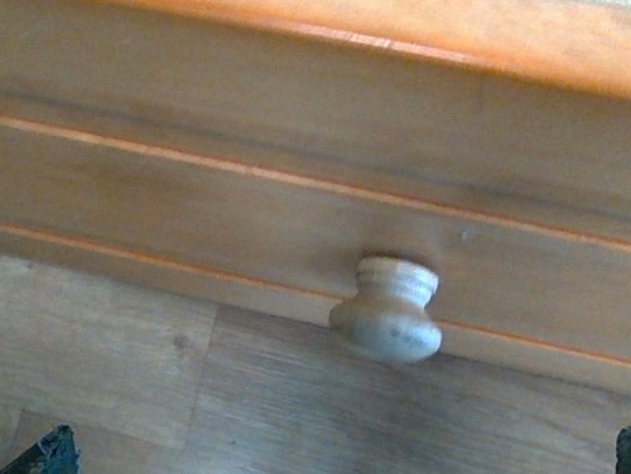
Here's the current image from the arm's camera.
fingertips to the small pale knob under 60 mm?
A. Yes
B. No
A. Yes
